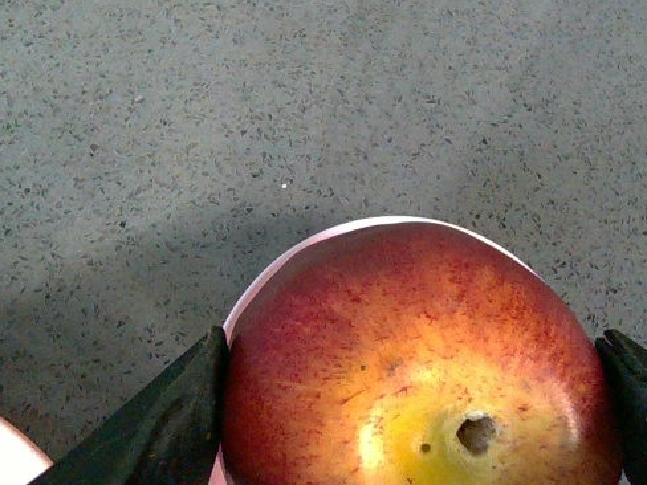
the apple seen at 419,402 distance from viewpoint ... 7.8 cm
pixel 284,29 behind pixel 420,370 (depth) ... 16.8 cm
